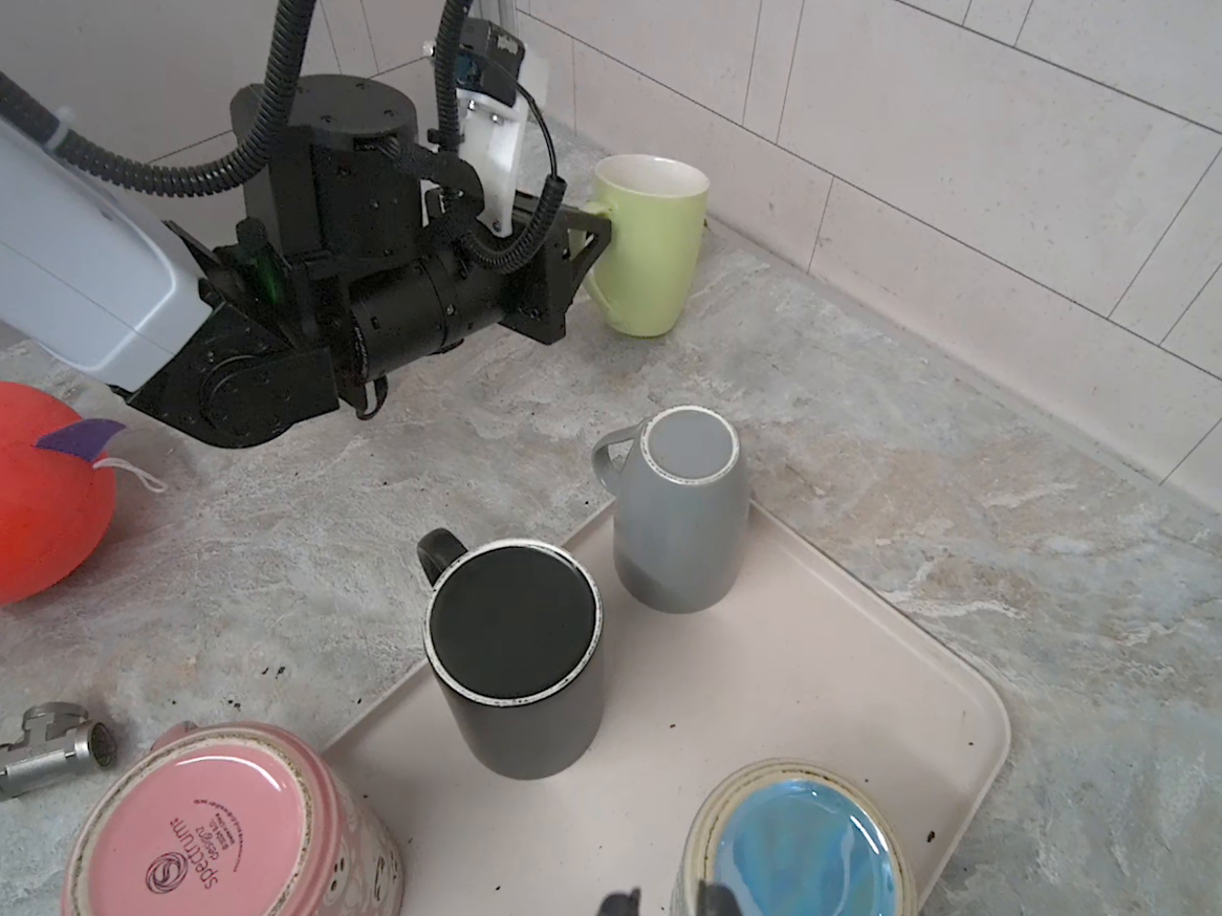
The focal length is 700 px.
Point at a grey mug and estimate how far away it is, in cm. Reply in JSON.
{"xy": [677, 482], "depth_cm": 35.9}
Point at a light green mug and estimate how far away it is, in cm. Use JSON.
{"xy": [650, 281], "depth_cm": 51.6}
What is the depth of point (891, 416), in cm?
53.9
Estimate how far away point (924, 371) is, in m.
0.571
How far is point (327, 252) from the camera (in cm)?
31.3
